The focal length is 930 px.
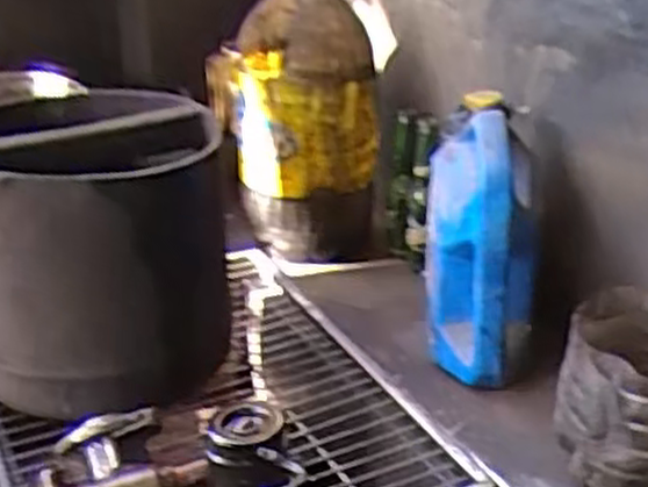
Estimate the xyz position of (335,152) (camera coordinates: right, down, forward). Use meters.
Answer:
(0.015, -0.120, 1.247)

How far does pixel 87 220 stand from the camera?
3.035ft

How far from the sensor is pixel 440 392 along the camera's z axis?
1.041m

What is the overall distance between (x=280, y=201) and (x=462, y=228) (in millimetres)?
362

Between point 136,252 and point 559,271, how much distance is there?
492 mm

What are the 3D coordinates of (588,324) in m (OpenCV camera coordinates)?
(0.268, 0.082, 0.921)

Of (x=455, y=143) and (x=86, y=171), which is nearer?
(x=86, y=171)

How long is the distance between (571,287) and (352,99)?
1.200 ft

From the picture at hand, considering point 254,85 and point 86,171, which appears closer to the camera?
point 86,171

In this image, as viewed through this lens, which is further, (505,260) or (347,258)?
(347,258)

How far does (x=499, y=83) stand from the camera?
1.115m

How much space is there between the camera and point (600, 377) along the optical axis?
2.683ft

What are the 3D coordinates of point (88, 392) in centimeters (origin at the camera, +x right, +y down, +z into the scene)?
(-24.5, 15.6, 98.4)

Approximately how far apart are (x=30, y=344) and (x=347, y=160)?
0.498 m

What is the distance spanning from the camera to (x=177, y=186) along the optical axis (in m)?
0.961

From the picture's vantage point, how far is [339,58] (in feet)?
4.023

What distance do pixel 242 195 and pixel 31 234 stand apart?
18.29 inches

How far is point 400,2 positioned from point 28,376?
66.6cm

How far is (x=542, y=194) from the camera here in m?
1.034

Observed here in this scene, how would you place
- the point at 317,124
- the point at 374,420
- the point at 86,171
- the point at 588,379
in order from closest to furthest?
the point at 588,379 → the point at 86,171 → the point at 374,420 → the point at 317,124

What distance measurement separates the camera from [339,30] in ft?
3.917

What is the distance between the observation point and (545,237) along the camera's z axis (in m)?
1.079

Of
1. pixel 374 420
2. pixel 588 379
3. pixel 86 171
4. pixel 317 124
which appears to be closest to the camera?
pixel 588 379
